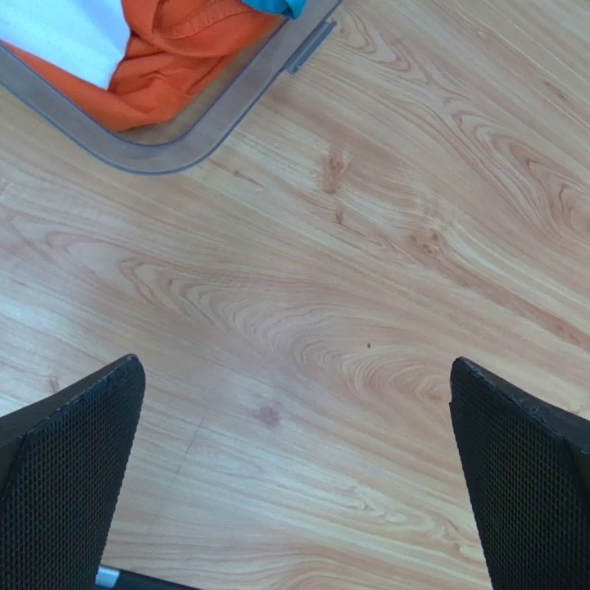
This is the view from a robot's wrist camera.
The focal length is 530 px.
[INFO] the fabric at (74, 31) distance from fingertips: 21.2 centimetres.
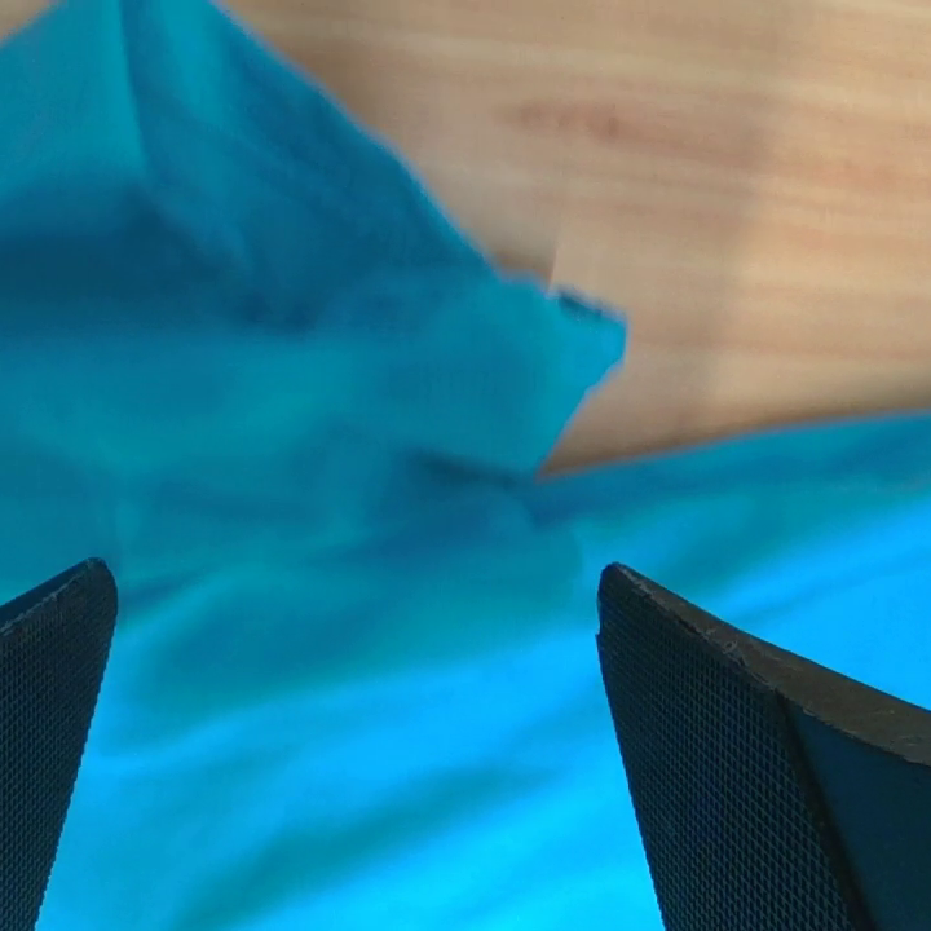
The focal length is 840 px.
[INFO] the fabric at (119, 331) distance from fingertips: 6.1 centimetres.
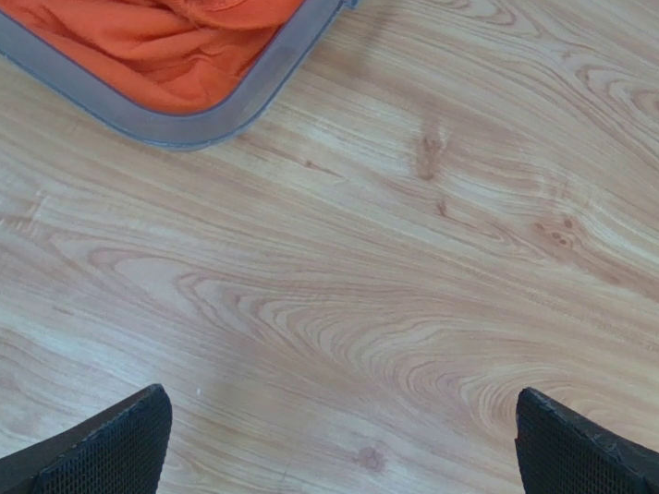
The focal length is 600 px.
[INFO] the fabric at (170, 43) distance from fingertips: 20.6 centimetres.
